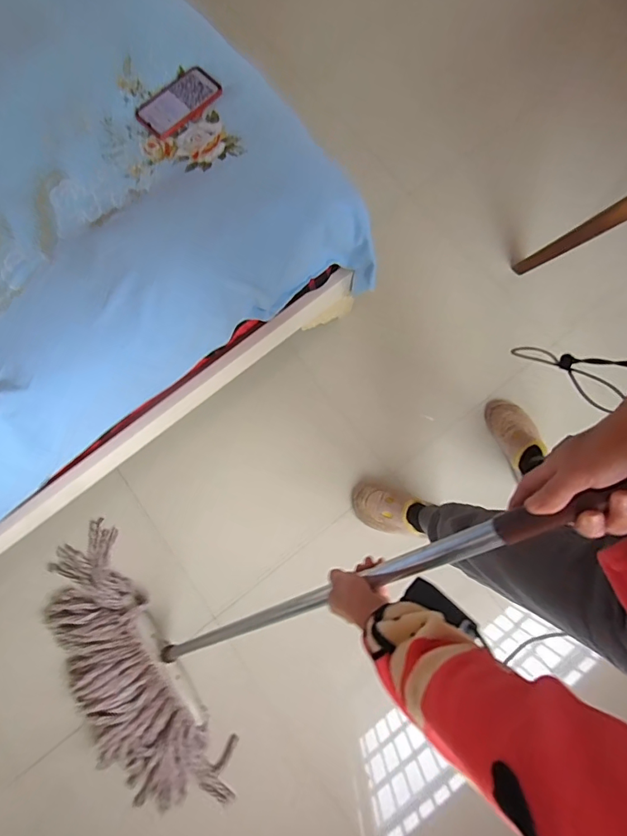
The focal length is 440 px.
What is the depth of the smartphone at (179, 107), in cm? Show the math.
Edges: (147, 130), (213, 78)
Actual size parallel to the image plane ≈ 16.1 cm
Apparent size = √((213 − 147)² + (130 − 78)²) = 84 px
Distance from the camera = focal length × actual size ÷ apparent size = 440 × 16.1 ÷ 84 = 84.3 cm
